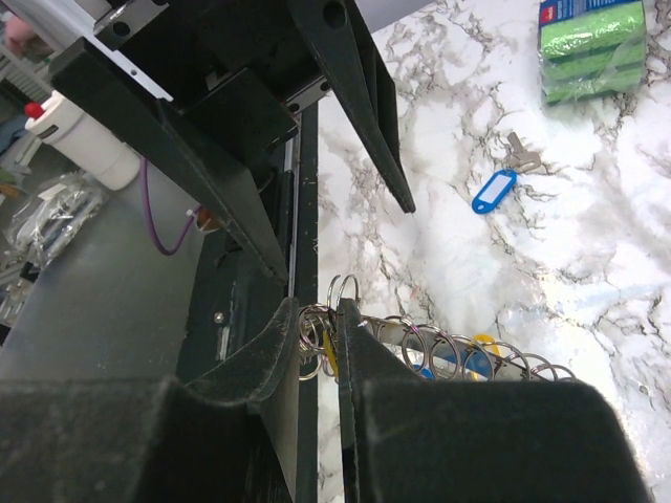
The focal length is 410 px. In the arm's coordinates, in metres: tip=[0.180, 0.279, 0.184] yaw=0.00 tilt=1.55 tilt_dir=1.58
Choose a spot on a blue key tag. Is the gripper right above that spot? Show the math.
Blue key tag: at (504, 178)
Spot straight below the gripper: (441, 431)
Gap right in the picture ≈ 0.091 m
Gap up in the picture ≈ 0.194 m
Picture right, in the arm's axes = (cos(yaw), sin(yaw)) = (cos(0.00), sin(0.00)) = (1.000, 0.000)
Picture up, in the arm's axes = (-sin(yaw), cos(yaw)) = (0.000, 1.000)
Move = gap right * picture right + gap up * picture up = 0.091 * (1.000, 0.000) + 0.194 * (0.000, 1.000) = (0.091, 0.194) m
New position = tip + move = (0.180, 0.279) + (0.091, 0.194) = (0.271, 0.473) m
Distance to move = sqrt(0.091^2 + 0.194^2) = 0.214 m
Lined up (within 0.02 m)? 0.214 >= 0.02, so no
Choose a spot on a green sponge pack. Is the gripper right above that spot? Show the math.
Green sponge pack: at (590, 39)
Spot straight below the gripper: (441, 431)
Gap right in the picture ≈ 0.181 m
Gap up in the picture ≈ 0.256 m
Picture right, in the arm's axes = (cos(yaw), sin(yaw)) = (cos(0.00), sin(0.00)) = (1.000, 0.000)
Picture up, in the arm's axes = (-sin(yaw), cos(yaw)) = (0.000, 1.000)
Move = gap right * picture right + gap up * picture up = 0.181 * (1.000, 0.000) + 0.256 * (0.000, 1.000) = (0.181, 0.256) m
New position = tip + move = (0.180, 0.279) + (0.181, 0.256) = (0.361, 0.535) m
Distance to move = sqrt(0.181^2 + 0.256^2) = 0.314 m
Lined up (within 0.02 m)? 0.314 >= 0.02, so no
